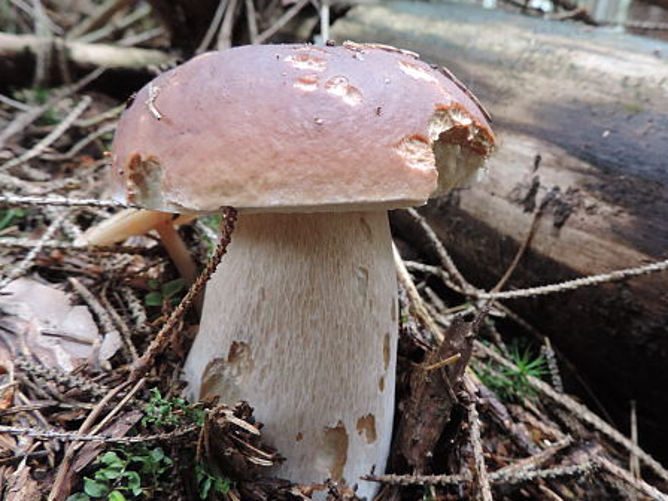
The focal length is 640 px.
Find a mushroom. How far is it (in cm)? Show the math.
Location: (300, 227)
Edge pixels: (295, 48), (313, 482)
Size in pixels = √((313 - 295)² + (482 - 48)²) = 434 px
Physical size ≈ 13.1 cm
Depth = focal length × physical size / size in pixels = 640 × 13.1 / 434 = 19.3 cm
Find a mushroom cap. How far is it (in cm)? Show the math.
Location: (297, 133)
Edge pixels: (115, 142), (488, 124)
Size in pixels = √((488 - 115)² + (142 - 124)²) = 373 px
Physical size ≈ 10.2 cm
Depth = focal length × physical size / size in pixels = 640 × 10.2 / 373 = 17.5 cm
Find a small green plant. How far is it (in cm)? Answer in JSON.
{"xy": [115, 489], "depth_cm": 18.7}
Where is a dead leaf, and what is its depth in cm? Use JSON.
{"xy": [42, 327], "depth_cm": 23.8}
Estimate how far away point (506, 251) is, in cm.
31.7
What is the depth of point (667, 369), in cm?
27.1
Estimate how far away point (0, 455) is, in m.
0.193
